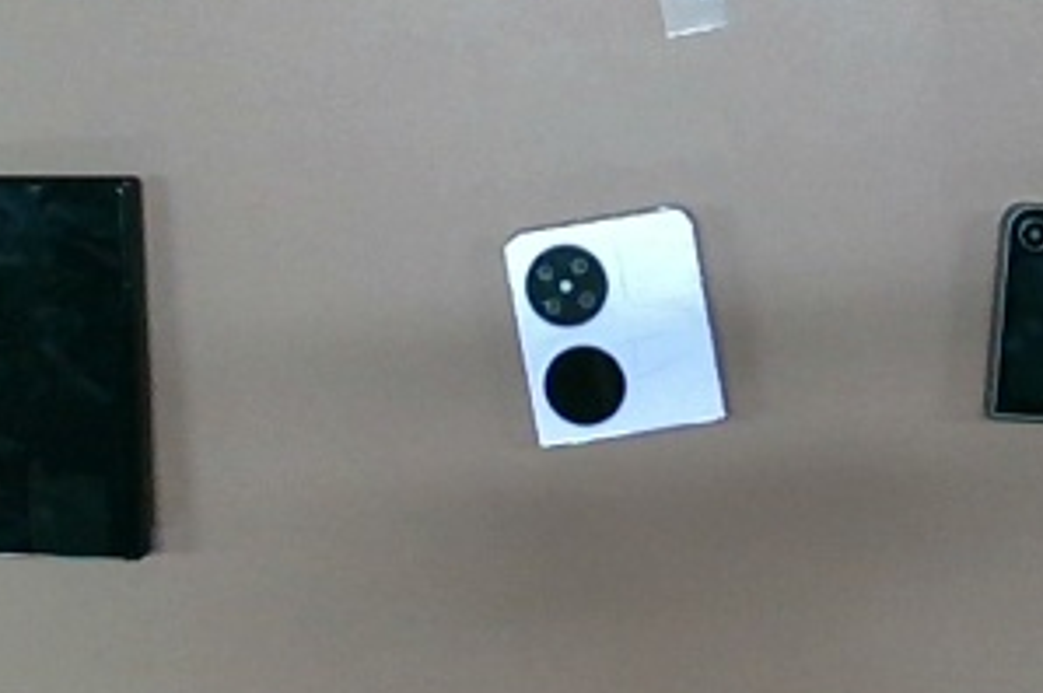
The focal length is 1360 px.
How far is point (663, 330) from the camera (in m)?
0.523
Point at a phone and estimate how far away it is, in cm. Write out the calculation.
Location: (50, 243)
Edges: (51, 177), (65, 555)
Apparent size = sqrt((65 - 51)^2 + (555 - 177)^2) = 378 px
Physical size: about 15.7 cm
Depth = focal length * physical size / apparent size = 1360 * 15.7 / 378 = 56.5 cm
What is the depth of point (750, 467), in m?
0.543
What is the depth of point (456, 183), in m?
0.538
